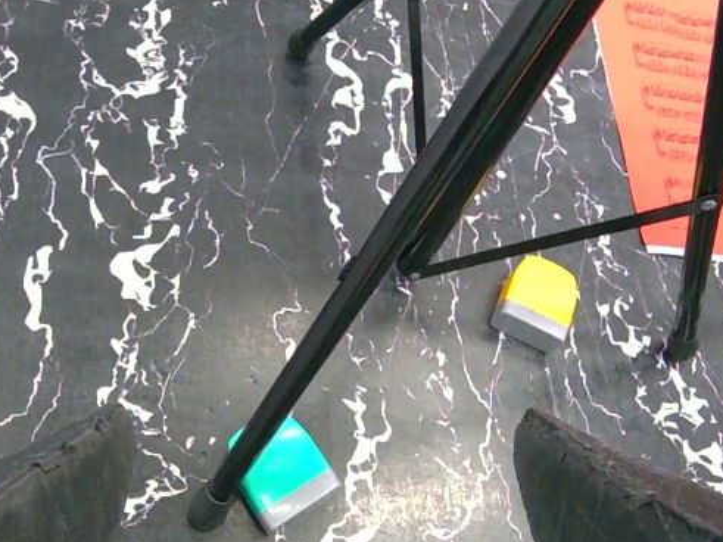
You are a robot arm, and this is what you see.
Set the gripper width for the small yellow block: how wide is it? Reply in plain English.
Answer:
Somewhere near 4.6 centimeters.
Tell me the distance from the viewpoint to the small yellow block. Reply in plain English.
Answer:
Depth: 38.6 centimeters.
